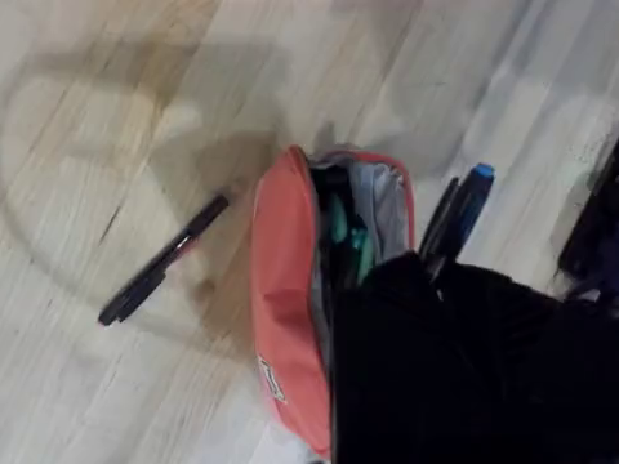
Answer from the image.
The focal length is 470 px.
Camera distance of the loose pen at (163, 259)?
About 35.3 cm.
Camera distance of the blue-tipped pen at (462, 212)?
About 18.9 cm.
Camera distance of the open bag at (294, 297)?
About 31.6 cm.
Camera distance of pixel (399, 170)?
About 31.6 cm.
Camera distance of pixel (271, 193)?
About 31.9 cm.
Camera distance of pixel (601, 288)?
About 46.7 cm.
